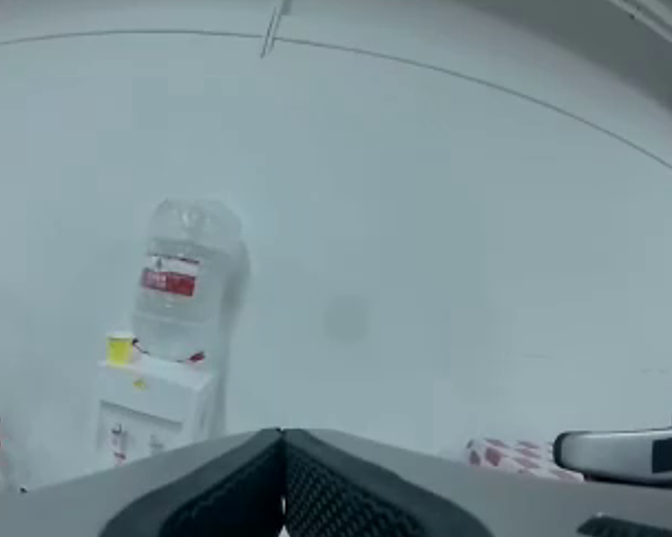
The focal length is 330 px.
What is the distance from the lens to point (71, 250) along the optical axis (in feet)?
3.292

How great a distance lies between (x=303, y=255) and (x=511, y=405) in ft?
3.092

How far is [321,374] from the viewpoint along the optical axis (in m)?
1.080

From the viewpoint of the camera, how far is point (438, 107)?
126.0 cm

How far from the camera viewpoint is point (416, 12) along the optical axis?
1.317m

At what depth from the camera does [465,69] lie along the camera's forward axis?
1.306 metres

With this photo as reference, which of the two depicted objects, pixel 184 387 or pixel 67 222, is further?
pixel 67 222

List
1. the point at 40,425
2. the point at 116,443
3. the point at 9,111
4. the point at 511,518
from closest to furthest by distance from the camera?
the point at 511,518
the point at 116,443
the point at 40,425
the point at 9,111

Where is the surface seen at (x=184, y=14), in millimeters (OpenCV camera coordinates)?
(-627, -1145, 1168)

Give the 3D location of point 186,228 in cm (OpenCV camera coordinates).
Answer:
(-40.4, -11.1, 84.5)

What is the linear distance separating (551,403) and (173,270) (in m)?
1.423

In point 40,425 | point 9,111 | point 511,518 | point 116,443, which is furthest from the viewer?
point 9,111

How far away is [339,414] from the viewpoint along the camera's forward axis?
3.517ft

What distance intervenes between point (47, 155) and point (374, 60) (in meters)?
1.415

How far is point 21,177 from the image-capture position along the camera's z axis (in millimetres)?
997

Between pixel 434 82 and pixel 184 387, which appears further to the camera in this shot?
pixel 434 82

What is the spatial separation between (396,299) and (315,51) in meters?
1.024

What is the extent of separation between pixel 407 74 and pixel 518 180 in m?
0.609

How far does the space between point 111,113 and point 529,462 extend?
1893 mm

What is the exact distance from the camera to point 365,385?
109.5 cm

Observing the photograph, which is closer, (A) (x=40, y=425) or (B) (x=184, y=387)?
(B) (x=184, y=387)

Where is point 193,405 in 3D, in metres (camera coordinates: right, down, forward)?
(-0.346, 0.346, 0.743)

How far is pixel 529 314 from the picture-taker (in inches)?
47.38
